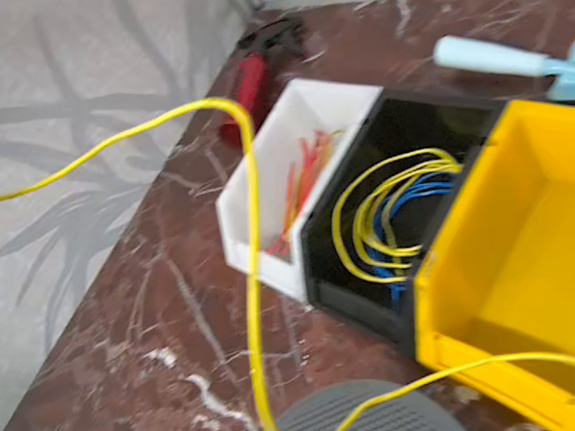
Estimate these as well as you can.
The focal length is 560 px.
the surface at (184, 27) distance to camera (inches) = 34.4
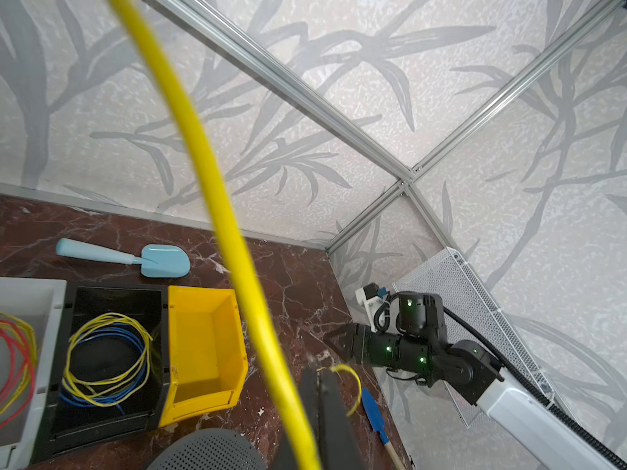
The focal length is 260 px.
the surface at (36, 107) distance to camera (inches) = 15.3
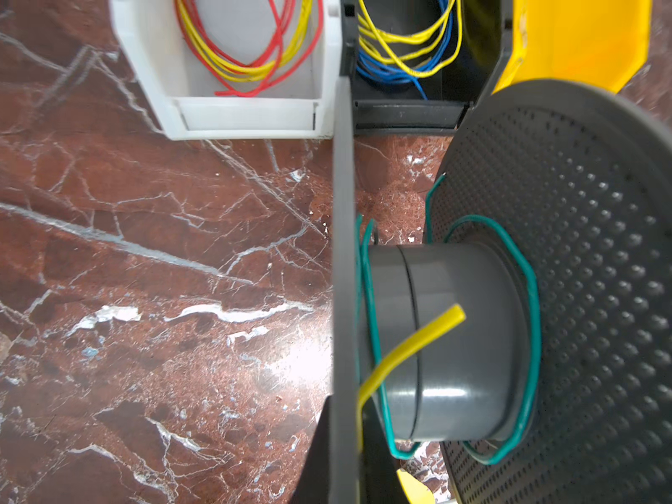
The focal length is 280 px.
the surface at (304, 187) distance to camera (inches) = 10.1
